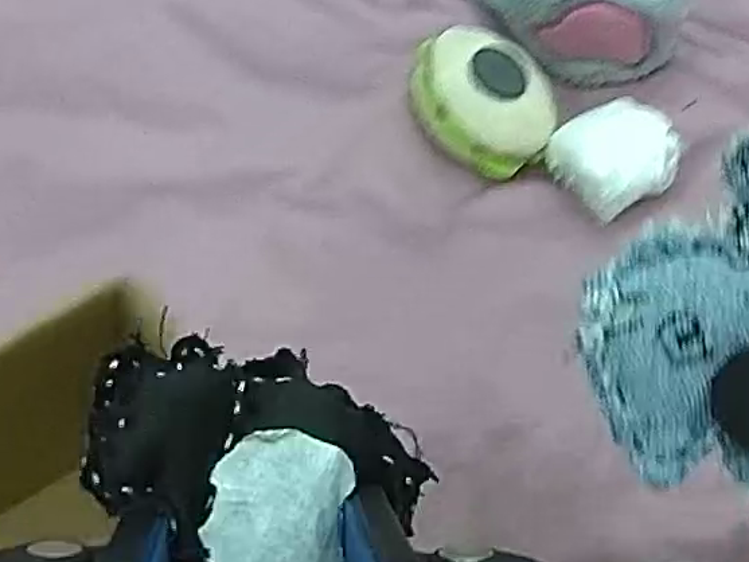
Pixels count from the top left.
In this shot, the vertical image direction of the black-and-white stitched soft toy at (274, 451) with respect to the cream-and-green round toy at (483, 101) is down.
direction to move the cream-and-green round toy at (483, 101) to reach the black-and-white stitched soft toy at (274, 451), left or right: left
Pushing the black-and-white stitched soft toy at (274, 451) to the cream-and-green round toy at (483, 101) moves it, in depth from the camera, farther
